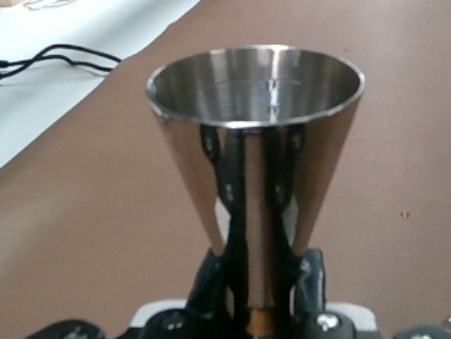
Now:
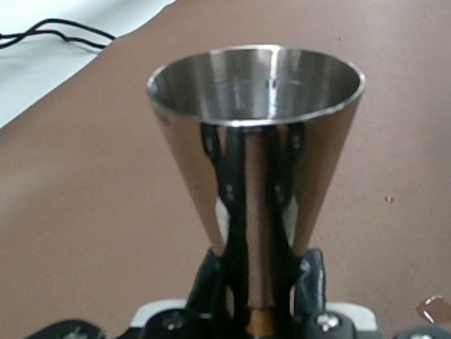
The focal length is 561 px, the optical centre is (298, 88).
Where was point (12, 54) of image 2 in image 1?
[19, 81]
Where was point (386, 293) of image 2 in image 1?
[408, 312]
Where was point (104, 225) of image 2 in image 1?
[120, 255]
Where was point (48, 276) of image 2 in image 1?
[66, 310]
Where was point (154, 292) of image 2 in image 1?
hidden
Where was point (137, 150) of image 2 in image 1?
[149, 175]
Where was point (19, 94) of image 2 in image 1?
[28, 122]
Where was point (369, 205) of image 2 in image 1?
[385, 221]
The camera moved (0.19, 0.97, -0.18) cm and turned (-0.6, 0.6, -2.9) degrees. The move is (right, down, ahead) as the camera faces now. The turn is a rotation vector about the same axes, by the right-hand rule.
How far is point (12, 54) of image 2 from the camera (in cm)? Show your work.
Same point in image 1: (19, 81)
Lens distortion: small
With the camera's turn undone = (19, 81) rotated by (0.6, -0.6, 2.9) degrees = (12, 61)
Disparity in y = 61 - 54 = 7 px, too small to triangulate
Depth by eye ~ 80.8 cm
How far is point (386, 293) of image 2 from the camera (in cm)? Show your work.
Same point in image 1: (408, 312)
Lens distortion: small
With the camera's turn undone = (408, 312) rotated by (0.6, -0.6, 2.9) degrees = (390, 310)
Disparity in y = 310 - 293 = 17 px
Pixels from centre = 310 - 88 = 222 px
Depth = (focal length * move down - pixels from centre * move ahead) / disparity = (561 * 0.97 - 222 * (-0.18)) / 17 = (544.17 - (-39.96)) / 17 = 584.13 / 17 = 34.4 cm
